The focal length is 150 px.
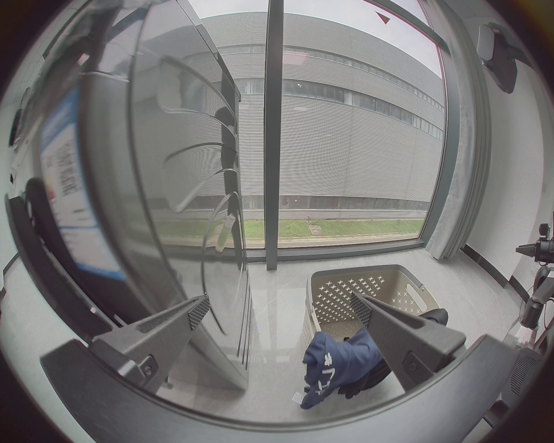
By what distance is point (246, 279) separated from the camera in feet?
1.694

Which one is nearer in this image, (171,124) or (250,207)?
(171,124)

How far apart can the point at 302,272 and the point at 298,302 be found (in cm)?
22.3

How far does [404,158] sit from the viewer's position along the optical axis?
814 mm

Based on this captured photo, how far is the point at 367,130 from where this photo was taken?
2.405 ft

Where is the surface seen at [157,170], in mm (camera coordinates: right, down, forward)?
(-82, -35, 85)

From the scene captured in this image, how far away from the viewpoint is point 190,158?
13.0cm

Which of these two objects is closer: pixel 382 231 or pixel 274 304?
pixel 274 304

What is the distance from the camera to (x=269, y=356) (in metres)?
0.454

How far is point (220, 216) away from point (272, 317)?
1.958 feet

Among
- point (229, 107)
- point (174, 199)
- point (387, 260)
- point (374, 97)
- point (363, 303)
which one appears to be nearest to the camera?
point (363, 303)

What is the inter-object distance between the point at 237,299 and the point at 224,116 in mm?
401

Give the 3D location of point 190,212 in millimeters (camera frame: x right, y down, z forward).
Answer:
(-86, -9, 137)

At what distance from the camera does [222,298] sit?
0.735 ft

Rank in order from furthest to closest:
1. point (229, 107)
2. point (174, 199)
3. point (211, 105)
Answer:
point (229, 107)
point (211, 105)
point (174, 199)

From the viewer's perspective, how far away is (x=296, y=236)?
101.0 centimetres

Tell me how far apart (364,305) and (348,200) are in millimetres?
962

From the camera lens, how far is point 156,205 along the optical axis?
0.281ft

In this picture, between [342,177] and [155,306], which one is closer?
[155,306]

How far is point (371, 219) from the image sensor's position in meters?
1.007

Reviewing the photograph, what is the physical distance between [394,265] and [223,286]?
537 mm

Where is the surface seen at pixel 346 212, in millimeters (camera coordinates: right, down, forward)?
(478, -63, 961)

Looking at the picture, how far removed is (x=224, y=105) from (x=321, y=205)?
80.4 cm
